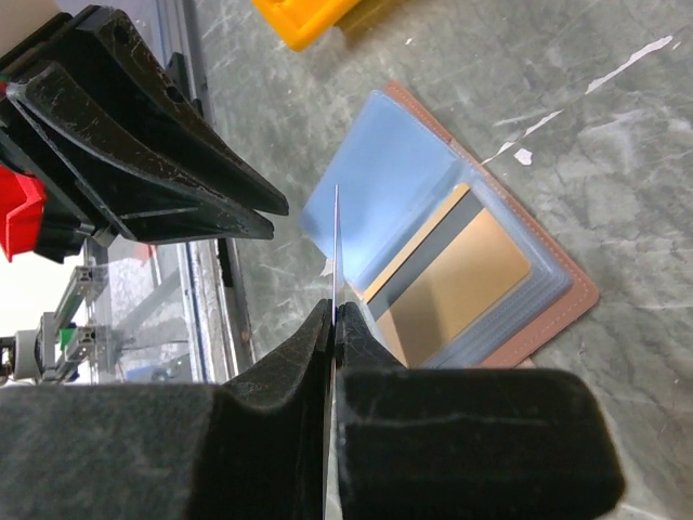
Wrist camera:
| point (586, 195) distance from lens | 0.169 m. |
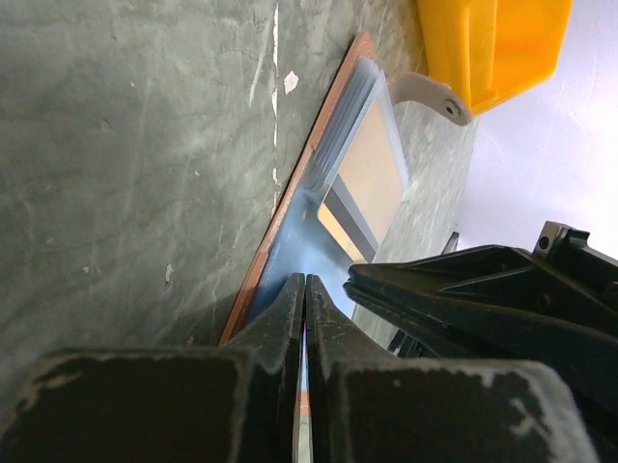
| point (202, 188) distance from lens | 0.102 m. |
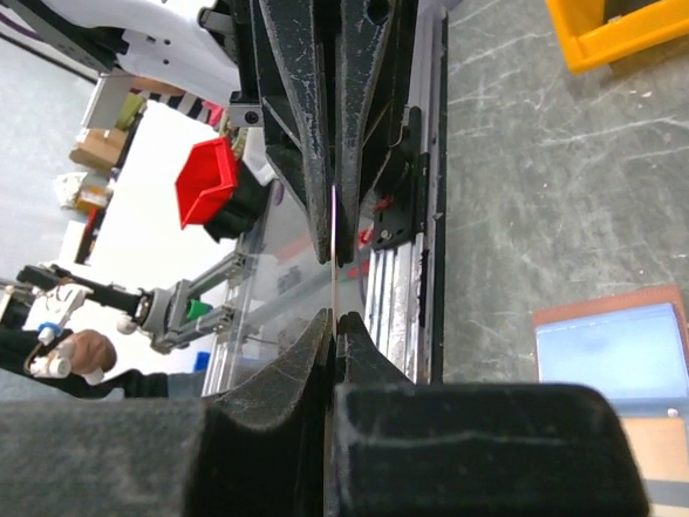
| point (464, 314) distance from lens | 0.434 m. |
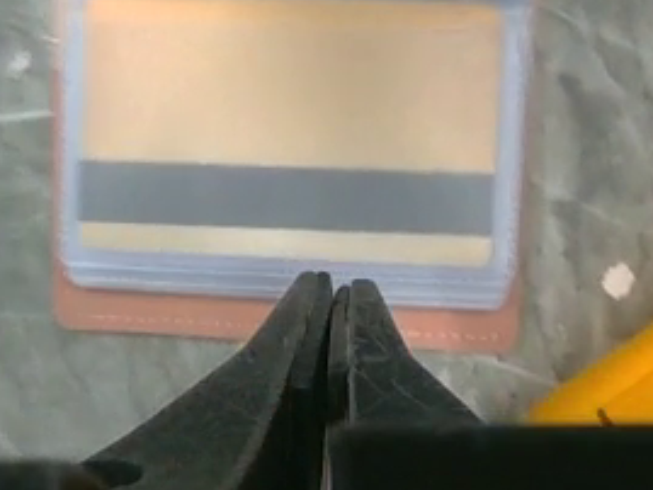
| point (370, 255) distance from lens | 0.197 m. |
